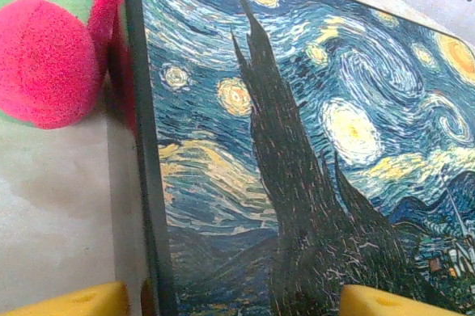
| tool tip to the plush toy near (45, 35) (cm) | 10 |
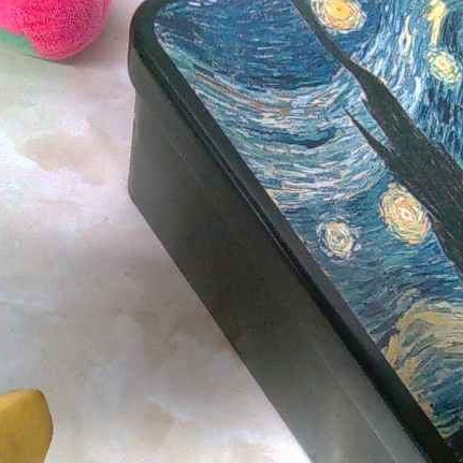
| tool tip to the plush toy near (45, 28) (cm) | 13 |
